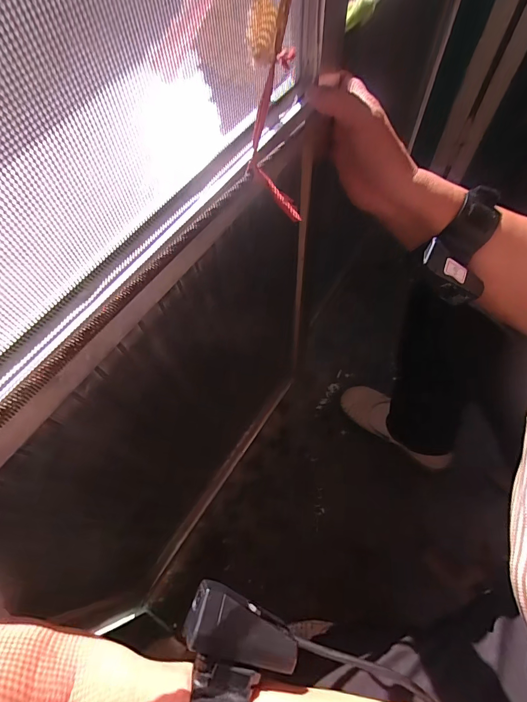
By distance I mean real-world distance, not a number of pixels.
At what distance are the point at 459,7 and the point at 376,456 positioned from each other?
81.3cm

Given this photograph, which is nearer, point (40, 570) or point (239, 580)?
point (40, 570)

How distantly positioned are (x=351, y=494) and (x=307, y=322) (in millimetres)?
403

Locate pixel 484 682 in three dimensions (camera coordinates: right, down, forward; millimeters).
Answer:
(178, 268, 295)

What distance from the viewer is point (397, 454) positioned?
0.756 metres

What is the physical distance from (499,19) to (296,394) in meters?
0.747

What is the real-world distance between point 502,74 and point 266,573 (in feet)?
3.331

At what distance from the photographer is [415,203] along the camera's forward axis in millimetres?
311

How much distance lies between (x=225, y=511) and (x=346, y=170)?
66.9cm

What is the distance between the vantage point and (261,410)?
755 millimetres

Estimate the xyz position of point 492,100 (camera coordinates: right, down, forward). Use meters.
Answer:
(0.432, -0.473, 0.689)

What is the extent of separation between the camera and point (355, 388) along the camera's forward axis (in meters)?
0.821

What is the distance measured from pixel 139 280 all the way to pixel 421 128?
0.858m

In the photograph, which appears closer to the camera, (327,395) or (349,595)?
(349,595)

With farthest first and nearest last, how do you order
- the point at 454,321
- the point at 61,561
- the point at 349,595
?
the point at 349,595, the point at 454,321, the point at 61,561

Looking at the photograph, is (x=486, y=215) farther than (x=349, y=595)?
No

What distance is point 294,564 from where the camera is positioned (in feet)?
2.295

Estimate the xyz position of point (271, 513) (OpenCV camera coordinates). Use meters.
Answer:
(0.017, 0.333, 0.746)

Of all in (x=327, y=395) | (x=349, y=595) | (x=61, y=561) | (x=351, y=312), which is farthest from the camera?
(x=351, y=312)

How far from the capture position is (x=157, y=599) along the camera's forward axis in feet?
2.187

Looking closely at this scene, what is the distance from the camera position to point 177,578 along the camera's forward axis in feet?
2.283

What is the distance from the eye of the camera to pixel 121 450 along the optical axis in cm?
33.4

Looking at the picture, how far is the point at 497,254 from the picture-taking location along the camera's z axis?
12.75 inches
